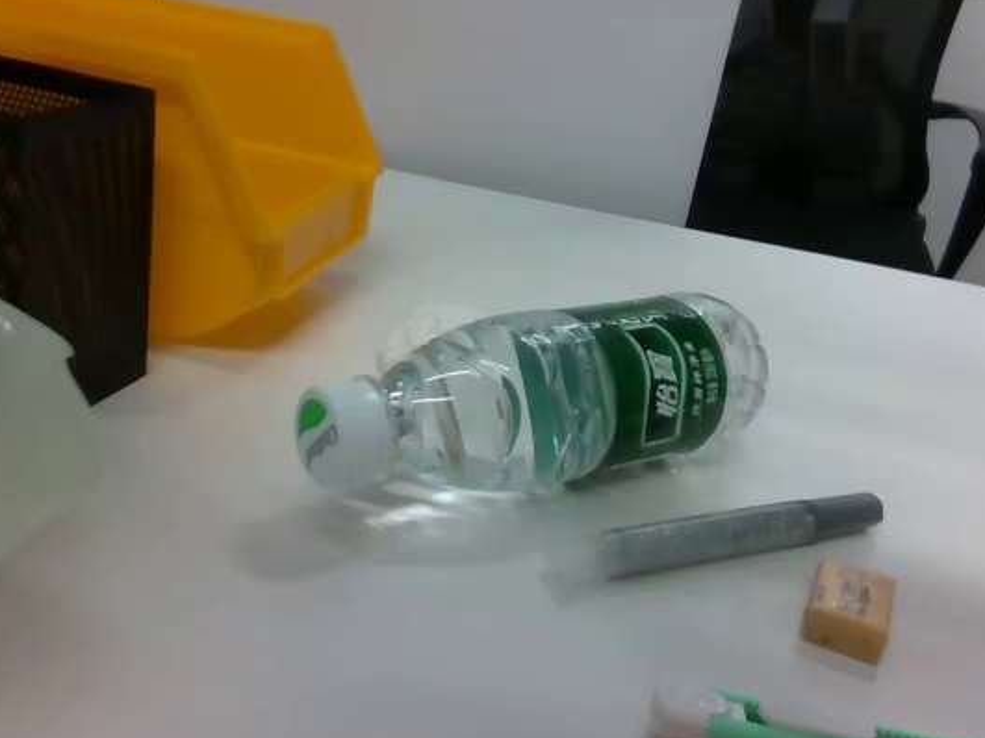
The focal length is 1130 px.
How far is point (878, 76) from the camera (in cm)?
205.5
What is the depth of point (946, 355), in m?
0.579
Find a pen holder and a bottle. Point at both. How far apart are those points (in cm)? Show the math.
Pen holder: at (0, 173), depth ≈ 34.2 cm
Bottle: at (529, 401), depth ≈ 35.1 cm
Difference across the image ≈ 17.4 cm
Depth difference = 35.1 − 34.2 = 0.9 cm
Distance = √(difference across the image² + depth difference²) = √(17.4² + 0.9²) = 17.4 cm
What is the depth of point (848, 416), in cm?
48.8
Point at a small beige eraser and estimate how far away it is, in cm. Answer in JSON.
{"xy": [850, 605], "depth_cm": 32.3}
